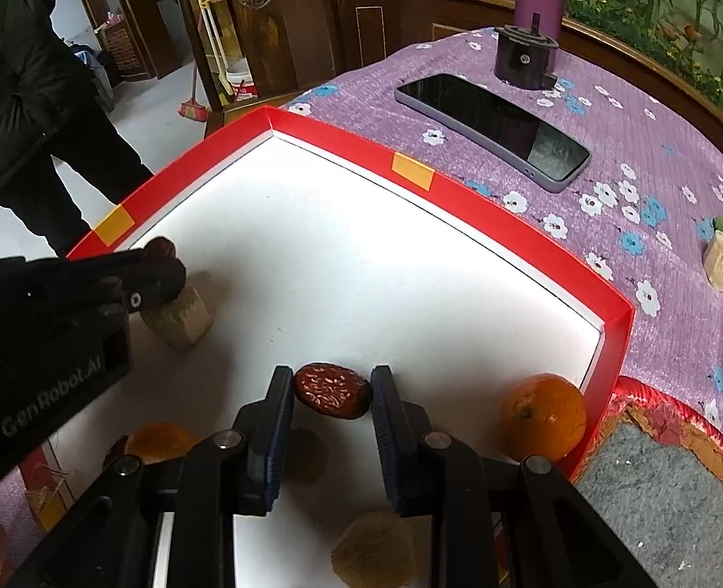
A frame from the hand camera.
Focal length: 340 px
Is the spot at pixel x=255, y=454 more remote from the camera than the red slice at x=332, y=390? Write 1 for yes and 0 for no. 0
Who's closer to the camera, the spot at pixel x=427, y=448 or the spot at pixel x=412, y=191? the spot at pixel x=427, y=448
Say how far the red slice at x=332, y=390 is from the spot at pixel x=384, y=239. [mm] 87 millimetres
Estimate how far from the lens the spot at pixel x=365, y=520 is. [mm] 96 millimetres
